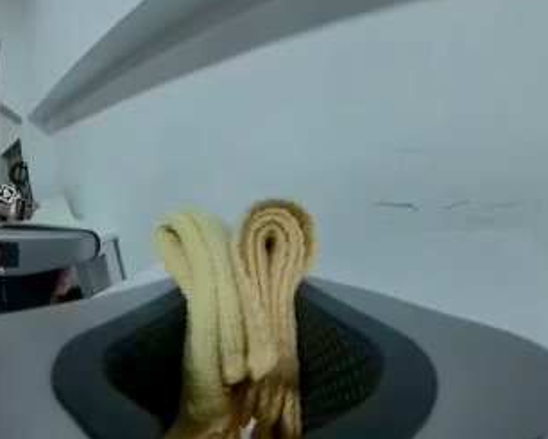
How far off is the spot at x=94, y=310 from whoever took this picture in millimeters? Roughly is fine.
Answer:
72 millimeters.
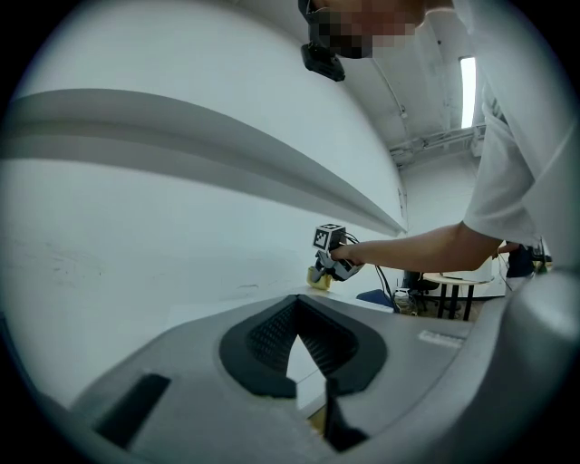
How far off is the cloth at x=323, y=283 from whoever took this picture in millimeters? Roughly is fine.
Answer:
425 millimeters.
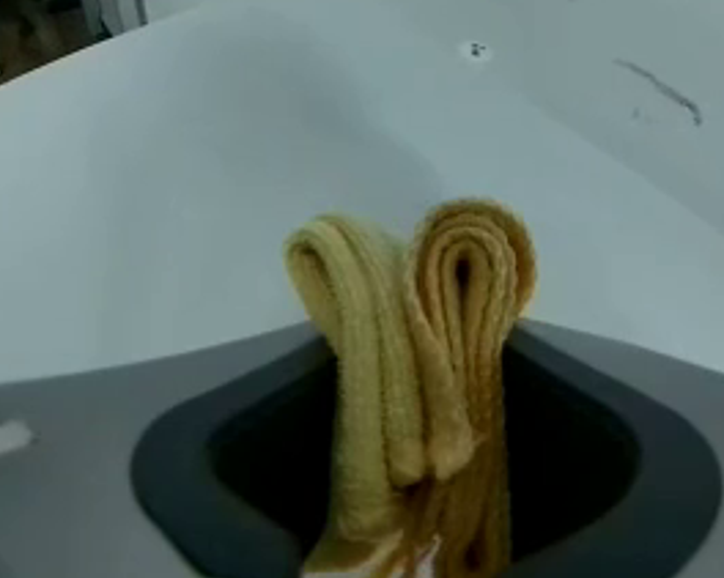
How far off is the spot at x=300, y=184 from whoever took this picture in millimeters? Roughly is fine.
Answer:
163 millimeters.
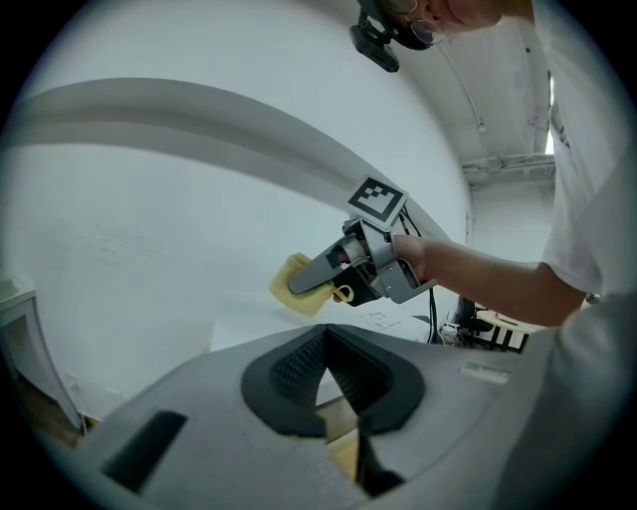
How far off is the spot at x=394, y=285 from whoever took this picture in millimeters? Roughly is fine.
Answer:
162 millimeters.
